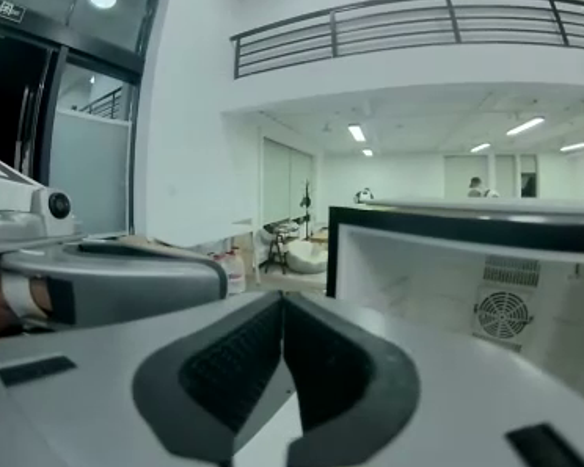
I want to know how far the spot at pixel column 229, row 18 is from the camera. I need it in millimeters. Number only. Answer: 2656
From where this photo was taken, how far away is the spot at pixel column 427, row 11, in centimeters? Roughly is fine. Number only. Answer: 184
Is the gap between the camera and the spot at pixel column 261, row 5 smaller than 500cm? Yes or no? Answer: yes
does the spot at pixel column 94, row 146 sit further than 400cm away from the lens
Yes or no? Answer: no
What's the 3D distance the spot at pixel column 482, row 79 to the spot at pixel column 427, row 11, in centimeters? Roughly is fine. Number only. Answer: 117
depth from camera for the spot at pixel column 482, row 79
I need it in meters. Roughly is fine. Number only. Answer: 1.72
